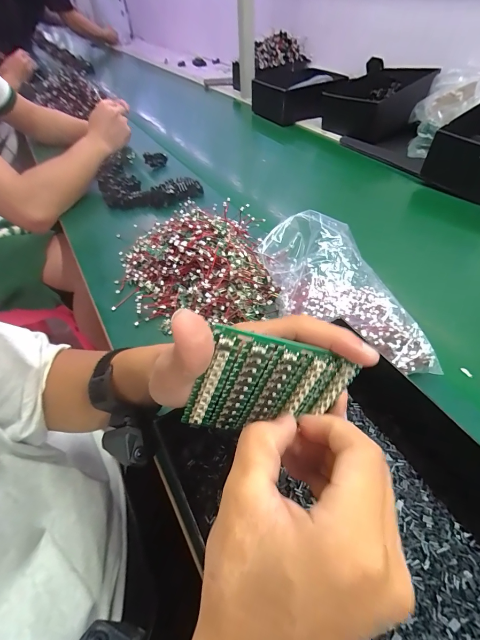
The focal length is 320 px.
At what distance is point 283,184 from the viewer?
861mm

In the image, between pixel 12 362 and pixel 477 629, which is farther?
pixel 12 362

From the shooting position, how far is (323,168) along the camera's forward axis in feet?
2.62

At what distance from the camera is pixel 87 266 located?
0.52 meters

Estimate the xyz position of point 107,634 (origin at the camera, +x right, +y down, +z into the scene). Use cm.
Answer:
(-6.7, 16.0, 16.1)

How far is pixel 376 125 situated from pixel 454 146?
0.37 metres

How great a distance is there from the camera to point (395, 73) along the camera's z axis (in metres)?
0.90

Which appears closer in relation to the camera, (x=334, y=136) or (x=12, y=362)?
(x=12, y=362)

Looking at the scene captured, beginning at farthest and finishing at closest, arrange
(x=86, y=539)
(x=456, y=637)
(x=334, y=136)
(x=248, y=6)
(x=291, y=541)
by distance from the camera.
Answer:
(x=248, y=6) > (x=334, y=136) > (x=86, y=539) > (x=456, y=637) > (x=291, y=541)

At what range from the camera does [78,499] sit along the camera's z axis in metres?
0.37

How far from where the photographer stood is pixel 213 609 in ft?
0.41

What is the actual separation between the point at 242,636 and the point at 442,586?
162 millimetres

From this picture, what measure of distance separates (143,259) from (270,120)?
2.491 feet

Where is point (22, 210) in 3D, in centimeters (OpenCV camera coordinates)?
(-39.8, -20.0, 57.8)

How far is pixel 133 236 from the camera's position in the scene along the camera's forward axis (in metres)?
0.56

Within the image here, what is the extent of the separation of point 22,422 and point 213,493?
0.650ft

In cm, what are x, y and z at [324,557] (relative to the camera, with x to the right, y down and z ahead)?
(2.9, 8.3, 10.9)

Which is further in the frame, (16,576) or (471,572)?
(16,576)

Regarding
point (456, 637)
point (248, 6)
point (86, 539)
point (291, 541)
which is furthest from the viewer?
point (248, 6)

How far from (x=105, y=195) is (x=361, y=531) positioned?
2.294ft

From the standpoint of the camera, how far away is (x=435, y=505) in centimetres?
23.0

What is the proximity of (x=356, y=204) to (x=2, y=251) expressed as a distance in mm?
834

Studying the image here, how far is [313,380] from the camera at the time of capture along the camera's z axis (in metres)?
0.18
